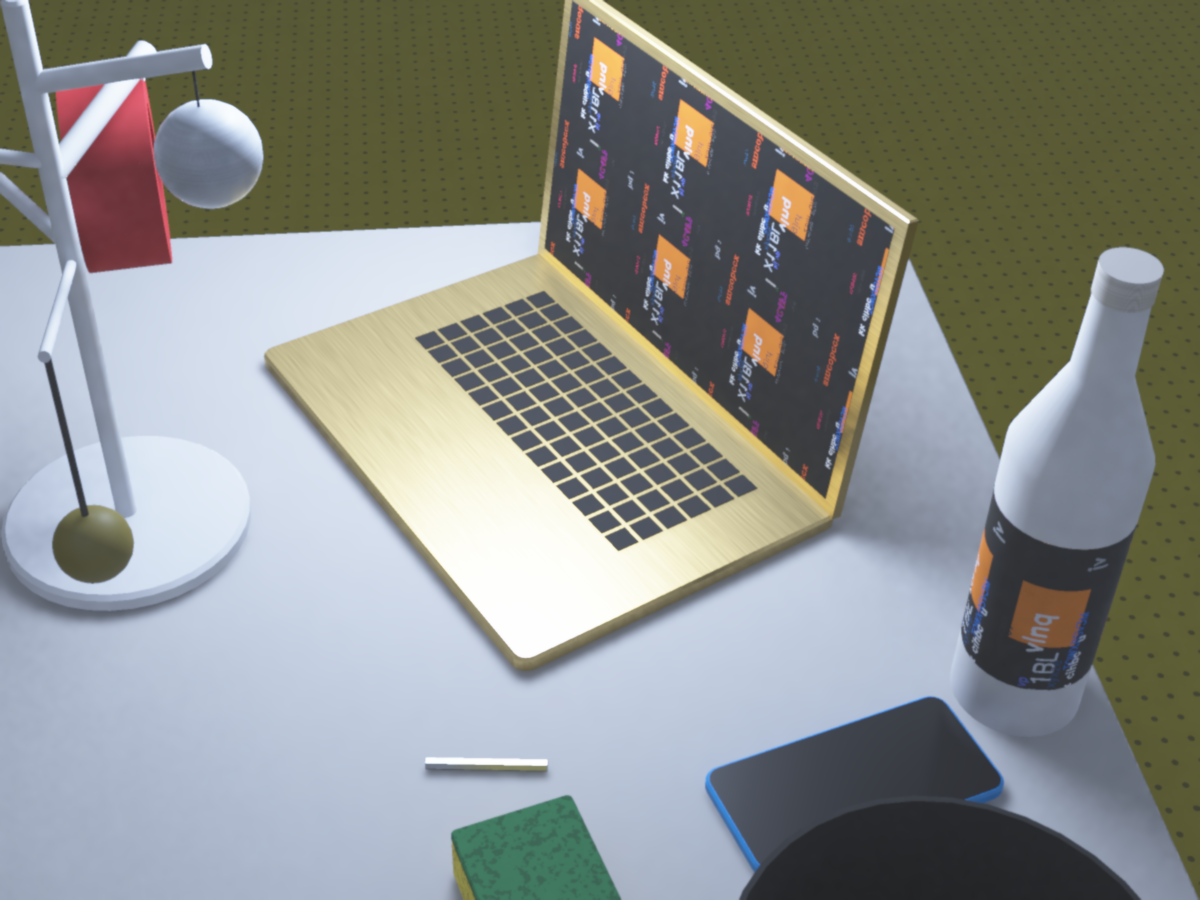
depth reading for pixel (x=302, y=27):
3632 millimeters
the phone at (x=850, y=773) distance to camera:
931 millimeters
sensor-to-bottle at (x=1061, y=518) distance:
856 millimeters
pixel (x=1115, y=606) depth value:
2360 millimeters
dist pixel (x=1115, y=606) to the bottle at (x=1061, y=518):
1593 millimeters
sensor-to-pixel (x=1048, y=674) distance:
929 millimeters
the ball at (x=93, y=544) z-depth:
828 millimeters
pixel (x=13, y=84)-pixel (x=325, y=584) closer to camera:
pixel (x=325, y=584)
